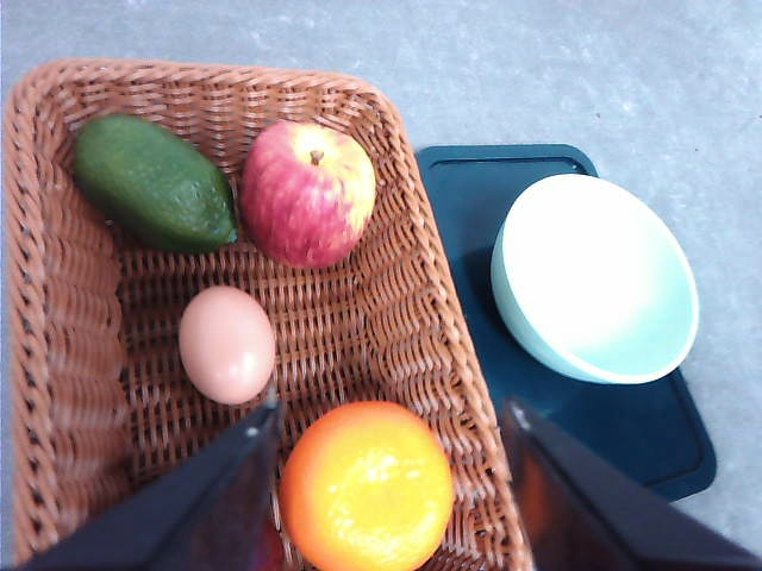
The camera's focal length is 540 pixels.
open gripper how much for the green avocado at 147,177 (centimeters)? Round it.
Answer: around 5 centimeters
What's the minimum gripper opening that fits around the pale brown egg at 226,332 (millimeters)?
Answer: around 43 millimeters
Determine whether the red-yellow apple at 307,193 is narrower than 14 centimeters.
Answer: yep
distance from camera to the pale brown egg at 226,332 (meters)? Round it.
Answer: around 0.25 meters
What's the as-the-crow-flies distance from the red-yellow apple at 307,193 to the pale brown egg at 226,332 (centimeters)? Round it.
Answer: around 8 centimeters
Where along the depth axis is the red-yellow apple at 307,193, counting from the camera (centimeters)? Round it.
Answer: around 26 centimeters
